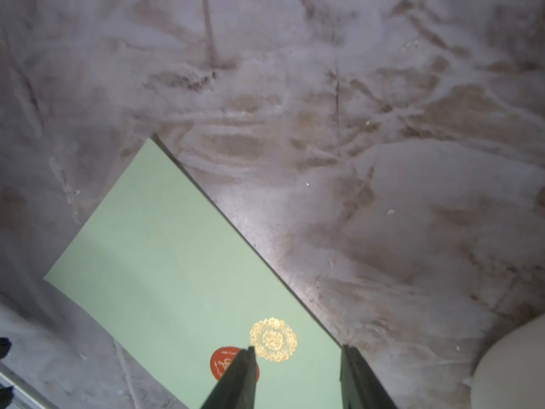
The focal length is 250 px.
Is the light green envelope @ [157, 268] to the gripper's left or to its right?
Left.
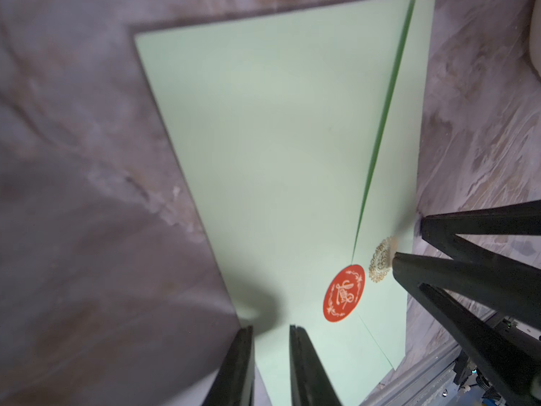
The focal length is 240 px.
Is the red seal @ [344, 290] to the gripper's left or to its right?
Right.
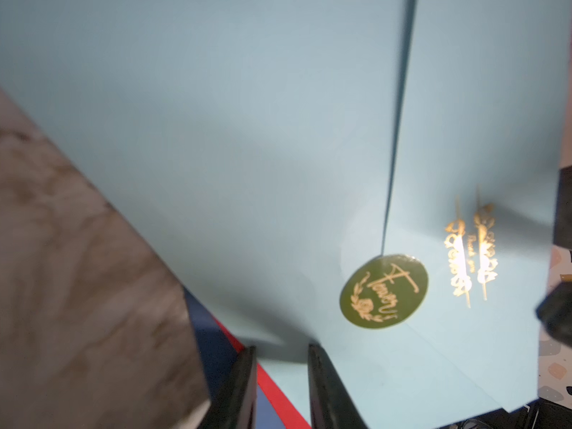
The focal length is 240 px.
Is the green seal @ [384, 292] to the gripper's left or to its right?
Right.
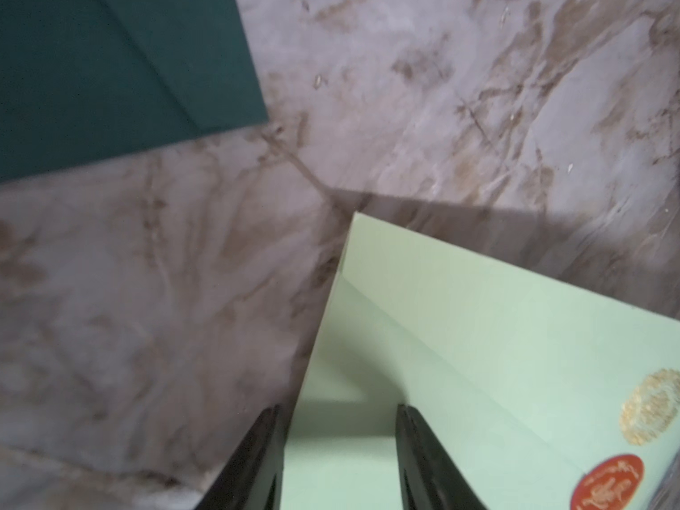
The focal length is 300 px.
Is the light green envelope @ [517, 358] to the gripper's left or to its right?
Right.
